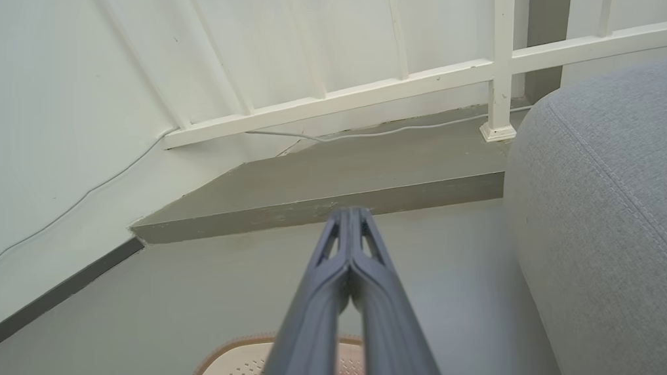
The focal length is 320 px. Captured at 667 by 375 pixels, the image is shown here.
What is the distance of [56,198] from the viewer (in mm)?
772

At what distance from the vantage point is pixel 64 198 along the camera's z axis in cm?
78.3

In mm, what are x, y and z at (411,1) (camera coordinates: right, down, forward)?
(207, -493, 842)

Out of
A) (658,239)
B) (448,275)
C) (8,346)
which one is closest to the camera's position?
(658,239)

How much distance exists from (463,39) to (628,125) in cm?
70.9

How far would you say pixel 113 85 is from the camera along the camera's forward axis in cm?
77.0

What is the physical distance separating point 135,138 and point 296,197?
0.456 metres

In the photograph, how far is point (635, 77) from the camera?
1.052 feet

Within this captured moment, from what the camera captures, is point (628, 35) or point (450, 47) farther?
point (450, 47)

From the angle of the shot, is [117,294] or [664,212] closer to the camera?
[664,212]

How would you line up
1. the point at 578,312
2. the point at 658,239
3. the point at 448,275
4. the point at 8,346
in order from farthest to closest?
the point at 8,346, the point at 448,275, the point at 578,312, the point at 658,239

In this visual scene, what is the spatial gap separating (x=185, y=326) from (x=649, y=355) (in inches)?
28.36

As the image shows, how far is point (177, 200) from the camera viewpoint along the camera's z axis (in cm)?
95.8

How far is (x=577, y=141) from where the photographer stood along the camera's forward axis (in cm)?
30.9

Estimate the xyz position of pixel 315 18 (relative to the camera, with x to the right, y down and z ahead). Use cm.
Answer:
(-5.1, -47.1, 89.2)

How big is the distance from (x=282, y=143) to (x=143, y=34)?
473mm

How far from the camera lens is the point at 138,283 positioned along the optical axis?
81.7cm

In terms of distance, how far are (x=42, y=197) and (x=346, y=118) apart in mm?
823

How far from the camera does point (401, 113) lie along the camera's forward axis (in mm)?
984

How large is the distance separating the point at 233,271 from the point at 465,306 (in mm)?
510

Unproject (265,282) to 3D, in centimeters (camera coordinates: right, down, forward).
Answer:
(-14.7, 21.0, 69.9)

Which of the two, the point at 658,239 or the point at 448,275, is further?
the point at 448,275

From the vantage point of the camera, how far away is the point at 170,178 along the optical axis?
3.044 ft
